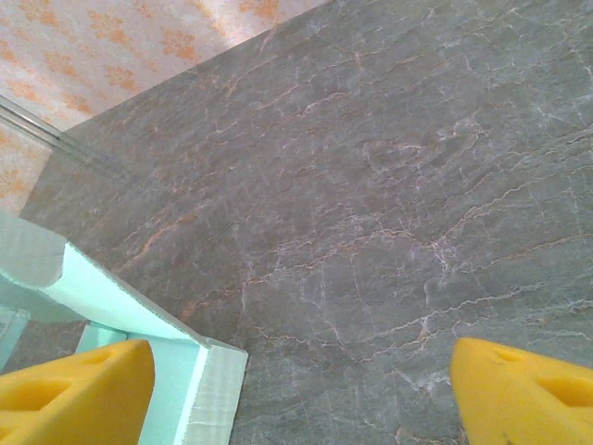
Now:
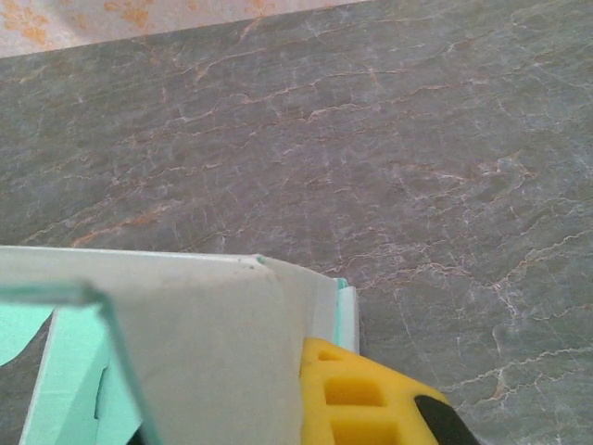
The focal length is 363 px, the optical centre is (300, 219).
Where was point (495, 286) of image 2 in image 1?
[433, 245]
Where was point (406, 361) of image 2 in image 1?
[352, 312]
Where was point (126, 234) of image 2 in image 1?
[179, 229]
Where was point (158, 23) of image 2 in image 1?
[203, 53]
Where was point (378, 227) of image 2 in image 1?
[345, 202]
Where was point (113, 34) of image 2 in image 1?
[175, 70]
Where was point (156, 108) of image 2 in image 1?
[200, 126]
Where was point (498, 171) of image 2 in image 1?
[453, 135]
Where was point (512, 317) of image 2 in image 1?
[443, 271]
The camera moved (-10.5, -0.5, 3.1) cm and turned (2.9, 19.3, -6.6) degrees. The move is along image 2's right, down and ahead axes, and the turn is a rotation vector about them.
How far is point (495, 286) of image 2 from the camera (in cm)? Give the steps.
Match in image 1: (433, 245)
Lens distortion: small
With the camera's turn undone = (433, 245) rotated by (-2.9, -19.3, 6.6) degrees = (301, 269)
Parallax in x = 301 - 495 = -194 px
Pixels from centre = 301 - 300 = 1 px
Depth = (focal length * move right - pixels from centre * move ahead) / parallax = (363 * (-10.5) - 1 * 3.1) / (-194) = (-3811.5 - 3.1) / (-194) = -3814.6 / (-194) = 19.7 cm
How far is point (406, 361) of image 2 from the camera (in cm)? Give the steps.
Match in image 1: (352, 312)
Lens distortion: small
With the camera's turn undone = (352, 312) rotated by (-2.9, -19.3, 6.6) degrees = (216, 332)
Parallax in x = 216 - 406 = -190 px
Pixels from centre = 216 - 300 = -84 px
Depth = (focal length * move right - pixels from centre * move ahead) / parallax = (363 * (-10.5) - (-84) * 3.1) / (-190) = (-3811.5 - (-260.4)) / (-190) = -3551.1 / (-190) = 18.7 cm
